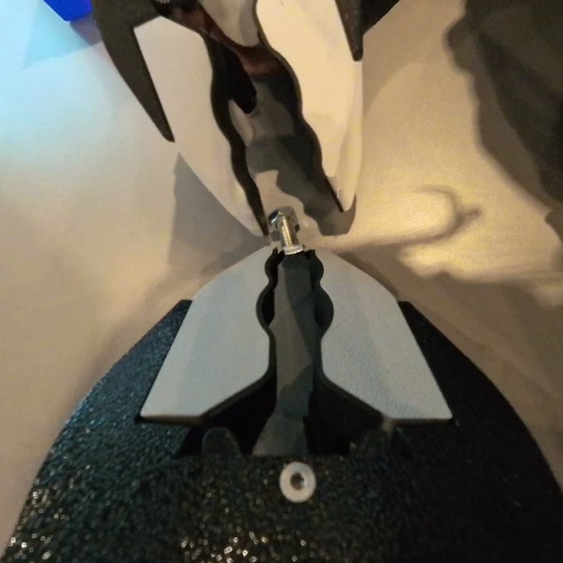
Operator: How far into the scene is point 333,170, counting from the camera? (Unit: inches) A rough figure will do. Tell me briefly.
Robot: Roughly 5 inches.
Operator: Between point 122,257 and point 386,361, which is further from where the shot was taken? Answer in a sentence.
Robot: The more distant is point 122,257.
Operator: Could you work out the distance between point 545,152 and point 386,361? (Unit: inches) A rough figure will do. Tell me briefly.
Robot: Just about 5 inches.
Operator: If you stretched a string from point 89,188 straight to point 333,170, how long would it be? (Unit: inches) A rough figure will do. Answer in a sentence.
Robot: The distance is about 7 inches.
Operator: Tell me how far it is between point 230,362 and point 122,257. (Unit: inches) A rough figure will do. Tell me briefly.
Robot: Roughly 6 inches in a straight line.
